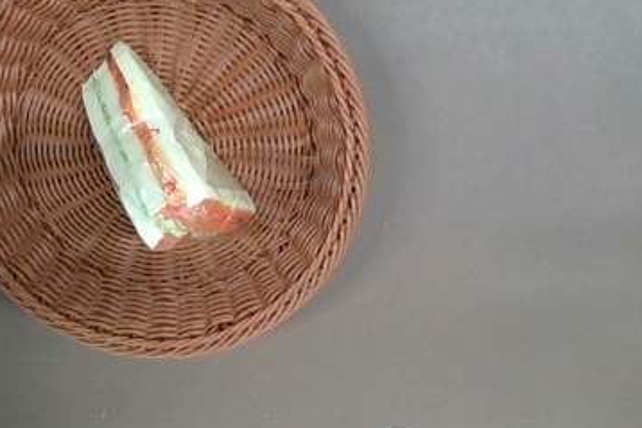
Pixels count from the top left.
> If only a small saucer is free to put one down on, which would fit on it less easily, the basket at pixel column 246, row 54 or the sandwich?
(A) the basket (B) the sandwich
(A) the basket
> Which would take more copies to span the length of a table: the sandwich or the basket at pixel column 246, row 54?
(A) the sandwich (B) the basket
(A) the sandwich
